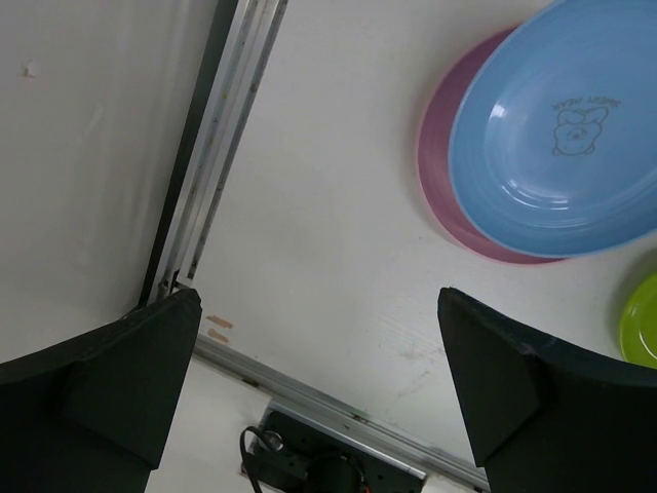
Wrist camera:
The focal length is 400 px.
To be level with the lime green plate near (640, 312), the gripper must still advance 10.5 cm.
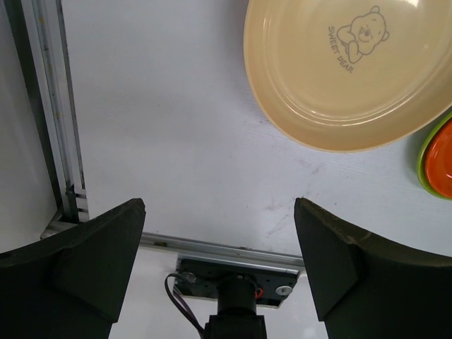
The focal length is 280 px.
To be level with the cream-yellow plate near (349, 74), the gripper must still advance 13.9 cm.
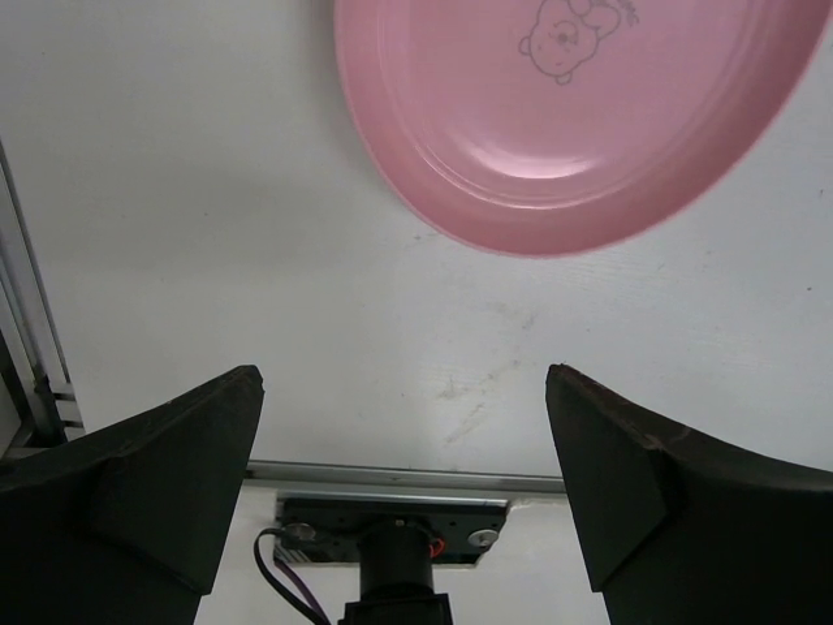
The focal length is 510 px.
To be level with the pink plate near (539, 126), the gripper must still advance 14.4 cm.
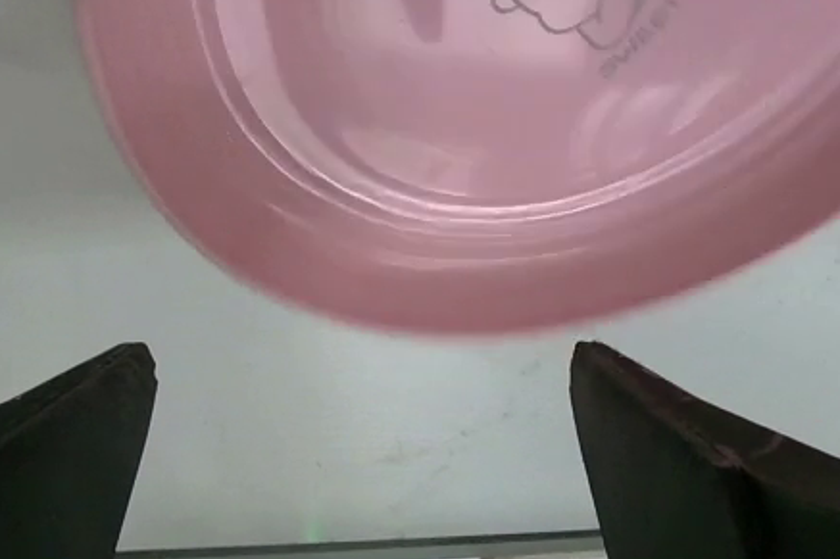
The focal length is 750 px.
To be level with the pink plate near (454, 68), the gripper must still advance 6.5 cm.
